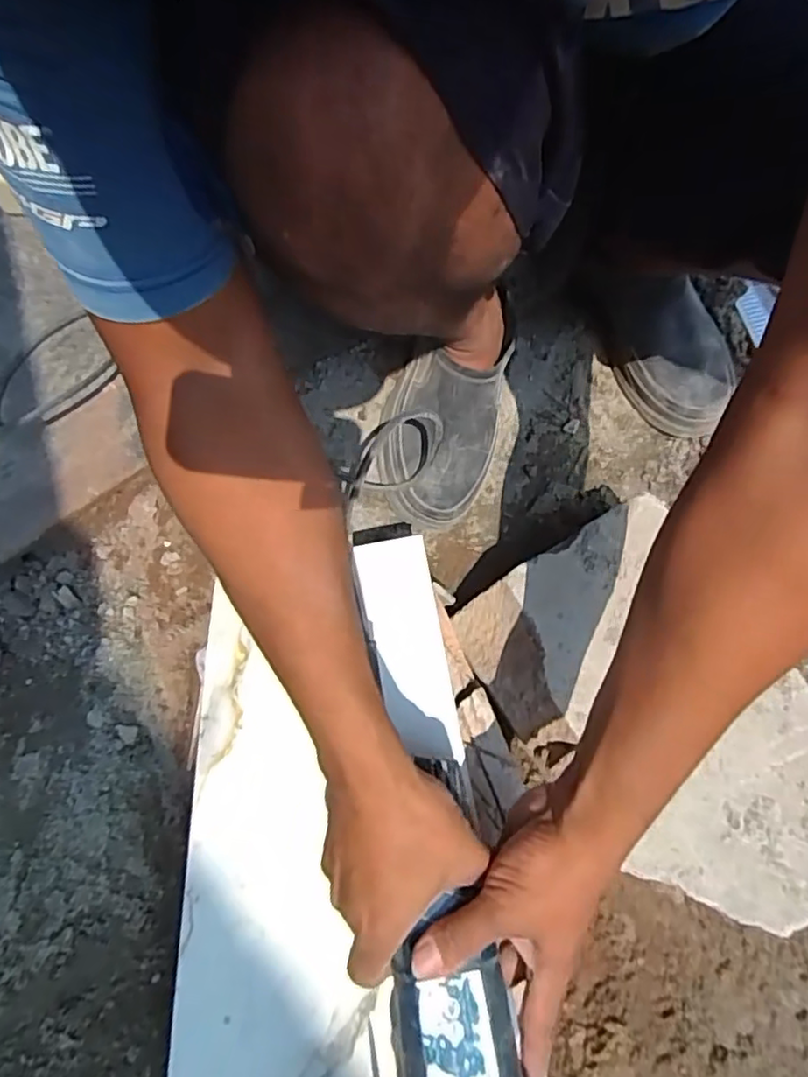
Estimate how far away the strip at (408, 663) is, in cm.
47.7
